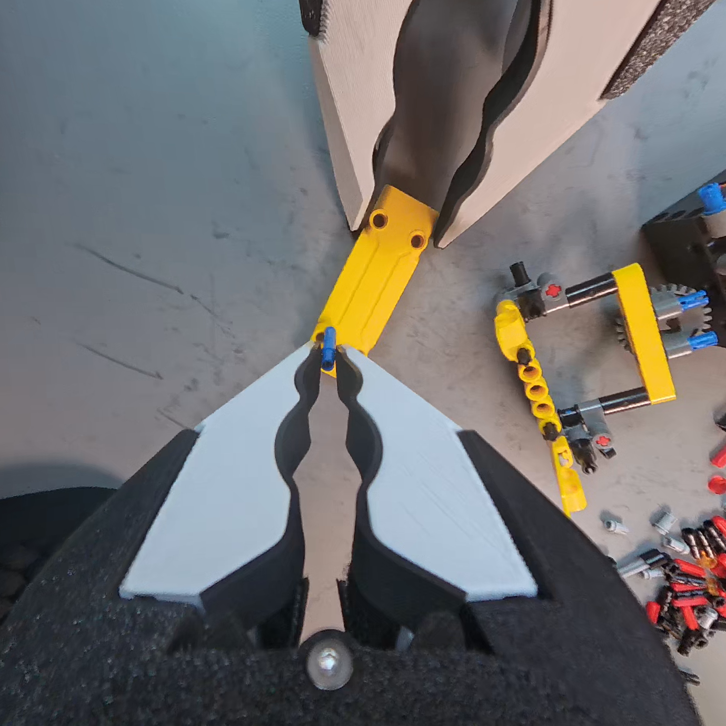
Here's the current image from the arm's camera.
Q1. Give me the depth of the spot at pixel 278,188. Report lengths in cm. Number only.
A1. 16.0

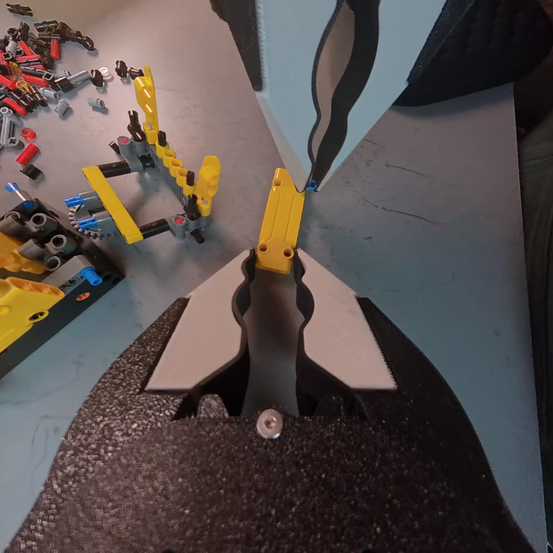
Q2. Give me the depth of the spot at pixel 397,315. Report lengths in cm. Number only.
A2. 15.1

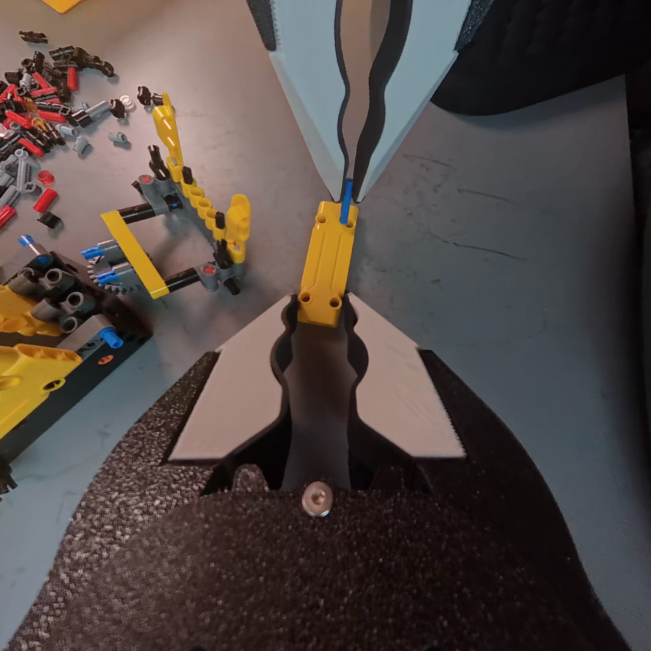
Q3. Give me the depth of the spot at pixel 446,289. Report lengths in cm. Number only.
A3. 15.6

